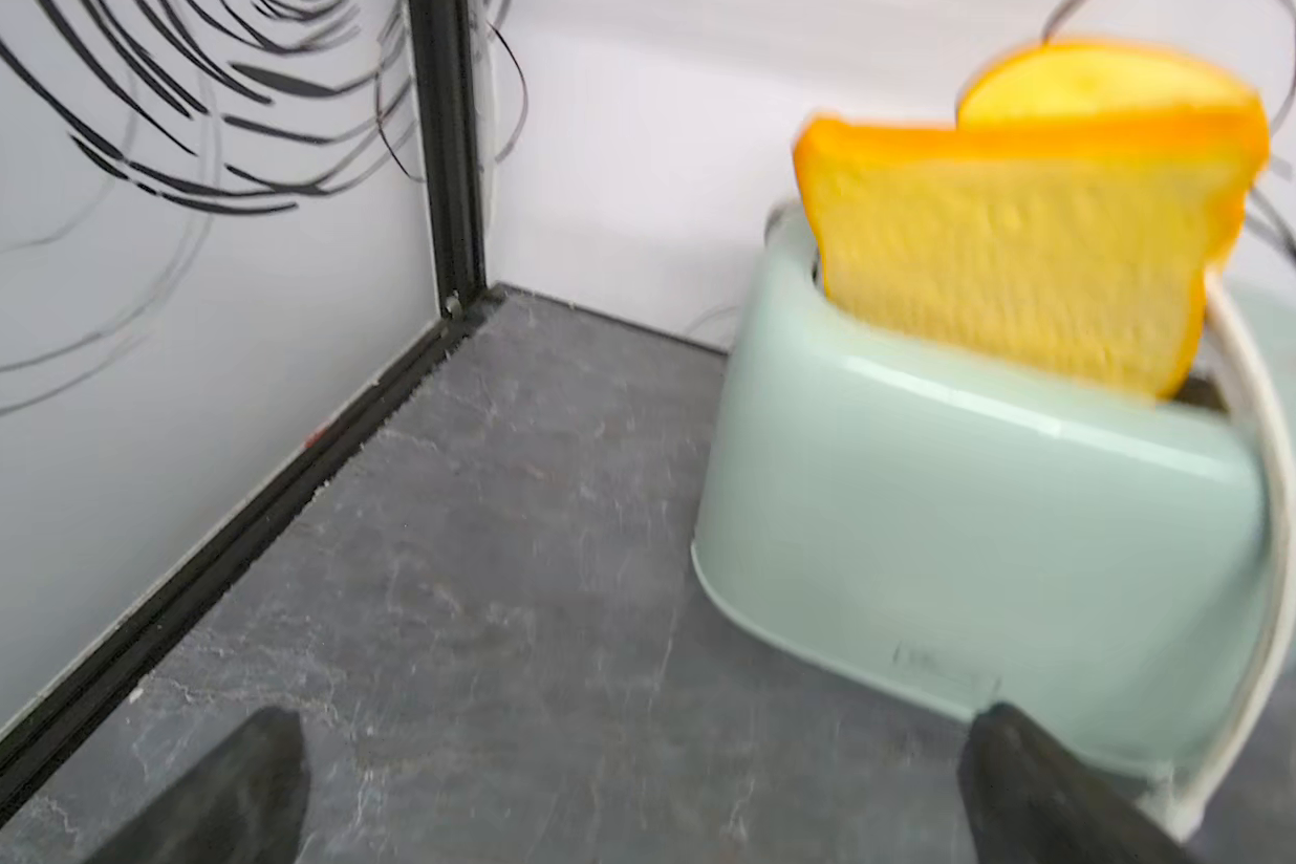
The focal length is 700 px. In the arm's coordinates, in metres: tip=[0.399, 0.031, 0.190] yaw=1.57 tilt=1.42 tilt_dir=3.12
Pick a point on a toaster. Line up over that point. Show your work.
Toaster: pixel (991, 552)
Where the gripper would land: below the picture
Offset right in the picture ≈ 0.133 m
Offset up in the picture ≈ 0.108 m
Picture right, in the arm's axes = (cos(yaw), sin(yaw)) = (cos(1.57), sin(1.57)) = (0.001, 1.000)
Picture up, in the arm's axes = (-sin(yaw), cos(yaw)) = (-1.000, 0.001)
Move = offset right × picture right + offset up × picture up = 0.133 × (0.001, 1.000) + 0.108 × (-1.000, 0.001) = (-0.108, 0.133) m
Goal = tip + move = (0.399, 0.031) + (-0.108, 0.133) = (0.291, 0.164) m
Distance to move = √((-0.108)² + 0.133²) = 0.171 m
Lined up to begin with (within 0.02 m)? 0.171 ≥ 0.02, so no
